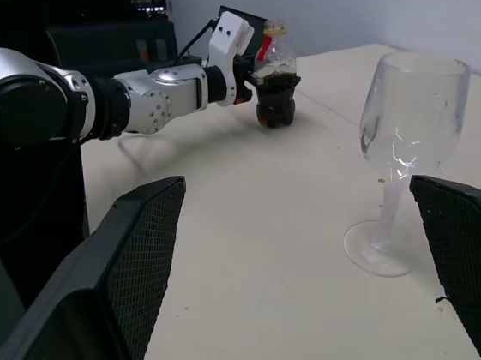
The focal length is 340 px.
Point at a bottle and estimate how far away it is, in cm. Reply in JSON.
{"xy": [274, 59], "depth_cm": 46.0}
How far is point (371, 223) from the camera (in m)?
0.34
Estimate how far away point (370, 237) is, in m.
0.33
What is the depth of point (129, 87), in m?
0.36
